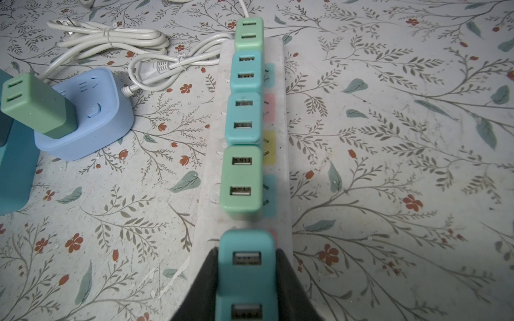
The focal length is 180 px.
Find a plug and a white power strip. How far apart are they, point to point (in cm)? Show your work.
Plug: pixel (247, 299), depth ≈ 7.1 cm
White power strip: pixel (215, 222), depth ≈ 14.6 cm
Gap in the image plane ≈ 2.6 cm
Depth gap = 14.6 - 7.1 = 7.5 cm
Straight-line distance = √(gap in the image plane² + depth gap²) = √(2.6² + 7.5²) = 7.9 cm
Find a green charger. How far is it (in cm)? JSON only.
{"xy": [50, 114], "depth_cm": 17.1}
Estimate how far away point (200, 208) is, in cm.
15.3
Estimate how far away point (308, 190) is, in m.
0.18
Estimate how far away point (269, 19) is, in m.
0.29
